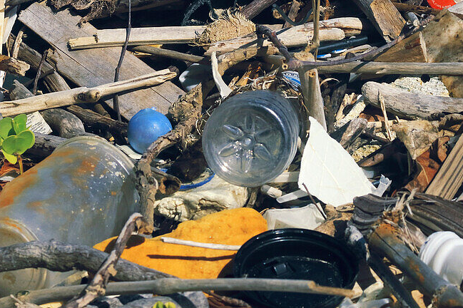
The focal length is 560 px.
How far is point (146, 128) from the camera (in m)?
3.75
